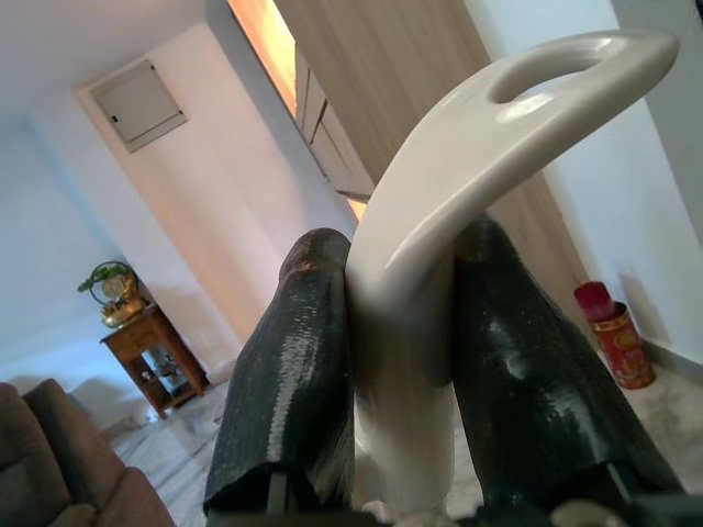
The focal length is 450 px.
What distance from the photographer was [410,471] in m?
0.10

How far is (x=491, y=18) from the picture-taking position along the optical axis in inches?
42.54

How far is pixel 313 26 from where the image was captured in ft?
3.62

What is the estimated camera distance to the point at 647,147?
88.1cm

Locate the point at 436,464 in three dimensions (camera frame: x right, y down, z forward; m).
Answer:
(0.019, 0.046, 0.097)

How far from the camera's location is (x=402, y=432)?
0.288ft

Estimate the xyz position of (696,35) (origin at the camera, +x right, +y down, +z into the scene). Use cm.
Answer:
(64.8, -41.6, 82.3)

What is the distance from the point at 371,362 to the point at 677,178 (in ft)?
3.36

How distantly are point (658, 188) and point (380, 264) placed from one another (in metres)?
1.05

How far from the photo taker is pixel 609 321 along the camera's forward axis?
113.1cm

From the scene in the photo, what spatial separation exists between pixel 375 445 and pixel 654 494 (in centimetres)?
4.8

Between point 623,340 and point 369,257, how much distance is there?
1.29 m

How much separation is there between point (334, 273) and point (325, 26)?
3.893ft

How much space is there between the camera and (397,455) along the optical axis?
3.62 inches

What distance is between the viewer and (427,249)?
63mm

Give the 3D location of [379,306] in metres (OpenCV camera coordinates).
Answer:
(0.005, 0.008, 0.070)

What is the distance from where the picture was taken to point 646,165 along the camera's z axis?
90.0 centimetres
